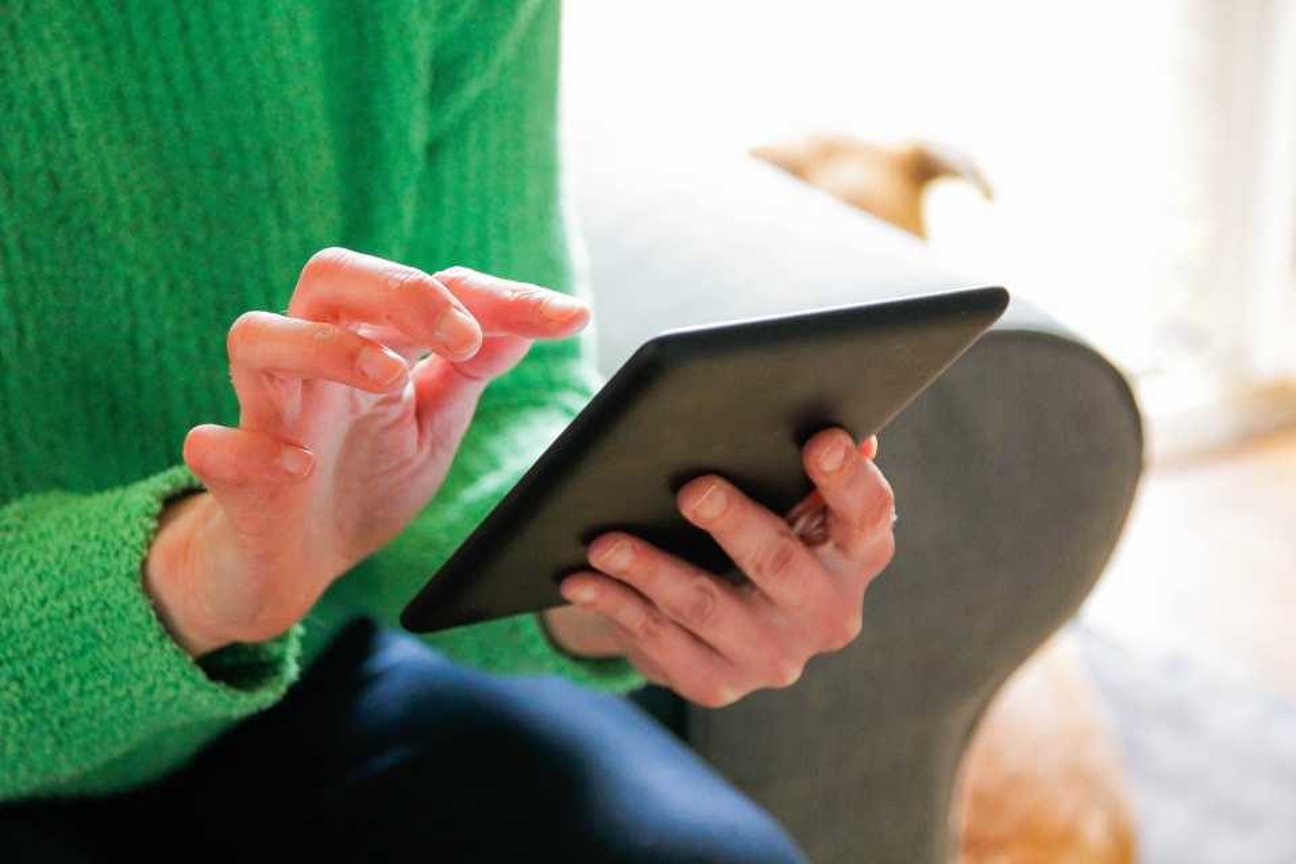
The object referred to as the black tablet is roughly 7.9 in long.
